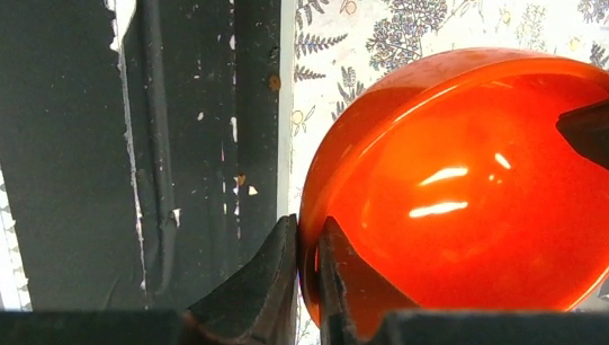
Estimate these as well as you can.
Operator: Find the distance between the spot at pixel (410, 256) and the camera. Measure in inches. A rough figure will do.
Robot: Maybe 7 inches.
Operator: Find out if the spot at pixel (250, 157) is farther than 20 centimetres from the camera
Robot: Yes.
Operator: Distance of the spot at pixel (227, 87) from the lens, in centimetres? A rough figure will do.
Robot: Its depth is about 27 centimetres.
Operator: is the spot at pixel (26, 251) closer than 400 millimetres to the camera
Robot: Yes.
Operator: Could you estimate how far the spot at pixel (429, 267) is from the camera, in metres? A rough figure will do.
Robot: 0.19 metres from the camera.
